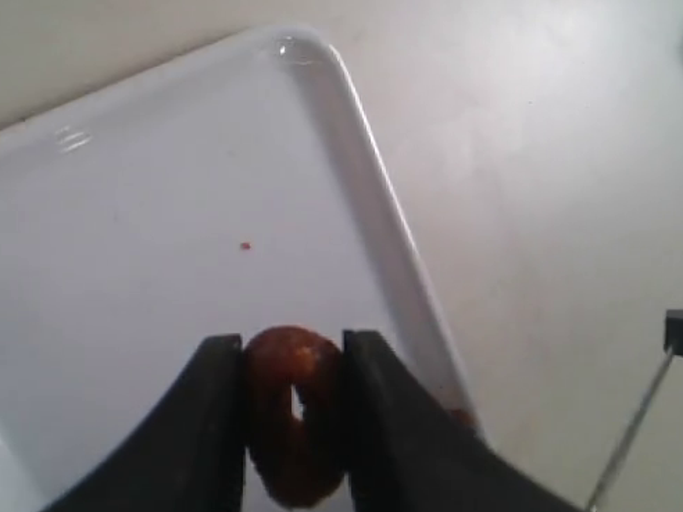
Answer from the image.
The width of the held date at pixel (293, 416) is 0.6 inches.
At its longest, the held date at pixel (293, 416) measures roughly 1.1 inches.
